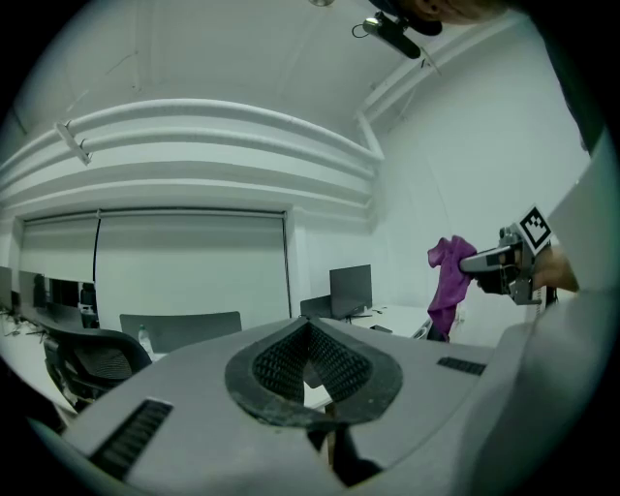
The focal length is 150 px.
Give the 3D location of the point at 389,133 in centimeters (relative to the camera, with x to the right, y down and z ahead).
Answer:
(103.5, -145.7, 144.8)

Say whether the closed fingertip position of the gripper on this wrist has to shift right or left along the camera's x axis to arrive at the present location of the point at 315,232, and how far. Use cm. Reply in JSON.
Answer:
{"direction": "right", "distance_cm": 4.8}

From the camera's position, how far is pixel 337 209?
4.860 feet

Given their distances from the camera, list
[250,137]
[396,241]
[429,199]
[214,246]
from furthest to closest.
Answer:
1. [396,241]
2. [429,199]
3. [214,246]
4. [250,137]

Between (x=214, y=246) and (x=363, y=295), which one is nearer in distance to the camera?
(x=214, y=246)

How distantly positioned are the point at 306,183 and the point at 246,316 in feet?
4.14

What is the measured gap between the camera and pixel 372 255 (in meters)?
1.62

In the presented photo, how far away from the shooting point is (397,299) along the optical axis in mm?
1405

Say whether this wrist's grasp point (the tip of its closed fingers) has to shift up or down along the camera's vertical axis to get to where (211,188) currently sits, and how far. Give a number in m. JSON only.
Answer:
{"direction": "up", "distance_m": 0.477}

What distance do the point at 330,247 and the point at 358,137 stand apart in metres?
1.77

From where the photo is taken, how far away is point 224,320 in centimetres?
75.3

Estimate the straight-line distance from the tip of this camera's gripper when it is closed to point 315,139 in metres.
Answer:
1.00

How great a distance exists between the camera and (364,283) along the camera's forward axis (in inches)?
49.06

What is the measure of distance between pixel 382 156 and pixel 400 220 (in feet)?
2.32

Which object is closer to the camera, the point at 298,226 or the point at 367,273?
the point at 298,226

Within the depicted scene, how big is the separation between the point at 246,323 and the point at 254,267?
0.46 meters

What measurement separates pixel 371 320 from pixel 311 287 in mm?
571

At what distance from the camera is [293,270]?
1.20 metres

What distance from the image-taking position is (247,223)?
119.9 centimetres

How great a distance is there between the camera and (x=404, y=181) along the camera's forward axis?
4.462ft

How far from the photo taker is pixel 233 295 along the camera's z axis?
1.04 meters

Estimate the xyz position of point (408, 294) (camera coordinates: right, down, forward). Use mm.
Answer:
(1035, 505, 1312)

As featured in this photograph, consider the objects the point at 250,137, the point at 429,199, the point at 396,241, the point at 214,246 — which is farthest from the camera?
the point at 396,241

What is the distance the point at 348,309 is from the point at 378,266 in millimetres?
792

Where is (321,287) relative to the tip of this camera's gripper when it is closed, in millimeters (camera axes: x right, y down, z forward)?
(95, 294, 1107)

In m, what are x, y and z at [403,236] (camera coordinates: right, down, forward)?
(1.001, -0.104, 1.390)

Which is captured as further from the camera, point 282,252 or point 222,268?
point 282,252
